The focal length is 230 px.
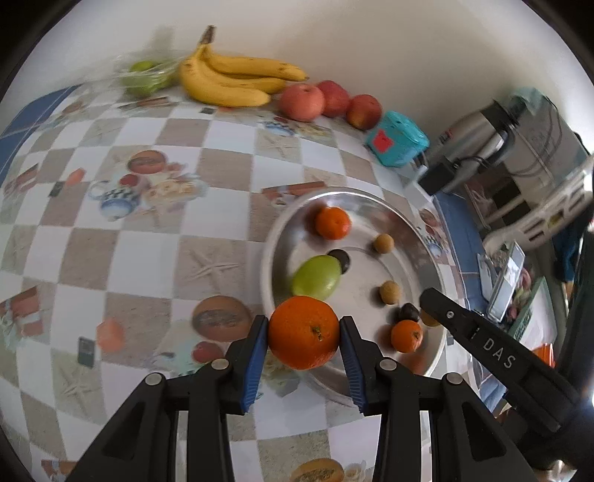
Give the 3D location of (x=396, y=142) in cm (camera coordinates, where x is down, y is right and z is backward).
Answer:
(-20.1, 16.1, -32.5)

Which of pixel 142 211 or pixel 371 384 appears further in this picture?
pixel 142 211

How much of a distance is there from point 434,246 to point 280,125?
316mm

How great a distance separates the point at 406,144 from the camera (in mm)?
319

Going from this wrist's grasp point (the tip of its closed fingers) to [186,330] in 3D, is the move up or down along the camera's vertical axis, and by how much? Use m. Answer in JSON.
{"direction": "down", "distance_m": 0.022}

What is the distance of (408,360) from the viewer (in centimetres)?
22.2

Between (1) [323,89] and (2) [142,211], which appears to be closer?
(2) [142,211]

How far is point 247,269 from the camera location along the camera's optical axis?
205 millimetres

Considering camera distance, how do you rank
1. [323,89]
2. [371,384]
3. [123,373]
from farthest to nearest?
[323,89]
[123,373]
[371,384]

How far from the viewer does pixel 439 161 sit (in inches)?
11.64

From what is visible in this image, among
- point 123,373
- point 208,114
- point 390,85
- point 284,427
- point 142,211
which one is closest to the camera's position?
point 123,373

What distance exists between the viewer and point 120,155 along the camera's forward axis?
7.52 inches

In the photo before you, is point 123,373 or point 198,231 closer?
point 123,373

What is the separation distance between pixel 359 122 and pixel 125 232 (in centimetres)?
42.8

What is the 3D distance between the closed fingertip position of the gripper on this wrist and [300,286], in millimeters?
61

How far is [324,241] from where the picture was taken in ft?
0.816

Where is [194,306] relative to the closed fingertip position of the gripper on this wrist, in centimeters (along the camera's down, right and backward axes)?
(0.4, -8.9, -4.4)

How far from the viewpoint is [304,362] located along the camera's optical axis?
99mm

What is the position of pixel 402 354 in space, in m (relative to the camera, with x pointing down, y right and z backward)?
(0.107, 0.116, -0.227)

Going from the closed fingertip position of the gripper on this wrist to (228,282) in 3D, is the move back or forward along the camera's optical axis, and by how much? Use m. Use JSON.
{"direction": "forward", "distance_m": 0.064}

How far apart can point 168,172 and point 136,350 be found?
0.186 metres

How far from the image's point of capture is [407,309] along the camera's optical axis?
23.7 centimetres

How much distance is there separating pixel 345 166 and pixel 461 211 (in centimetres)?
35.8

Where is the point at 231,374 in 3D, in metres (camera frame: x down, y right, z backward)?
(0.038, -0.023, -0.068)

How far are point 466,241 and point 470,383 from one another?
29.5 centimetres

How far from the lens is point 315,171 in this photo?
29.0cm

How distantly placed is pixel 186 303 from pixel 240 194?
0.127m
